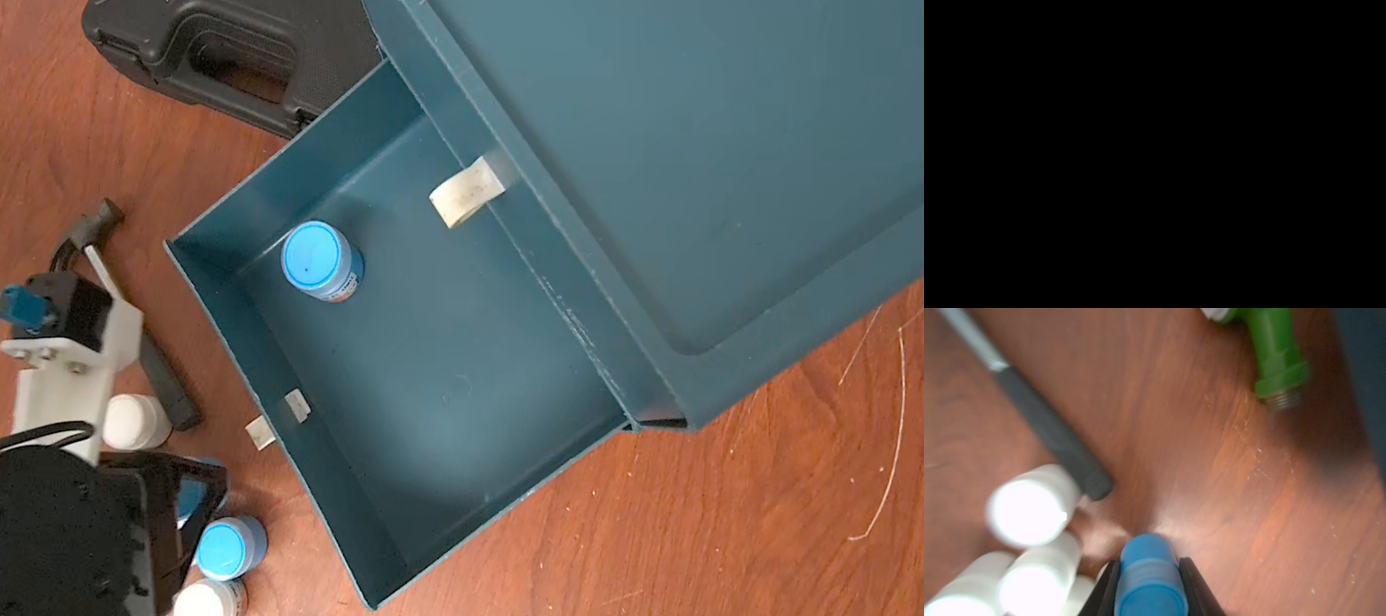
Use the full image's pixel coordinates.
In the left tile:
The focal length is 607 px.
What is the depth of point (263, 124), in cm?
39.6
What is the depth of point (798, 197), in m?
0.154
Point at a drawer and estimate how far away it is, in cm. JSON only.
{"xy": [465, 397], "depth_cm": 33.0}
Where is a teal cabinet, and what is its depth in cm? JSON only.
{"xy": [793, 50], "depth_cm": 16.0}
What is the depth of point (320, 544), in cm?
38.7
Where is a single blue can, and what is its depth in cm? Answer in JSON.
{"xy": [320, 262], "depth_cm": 31.4}
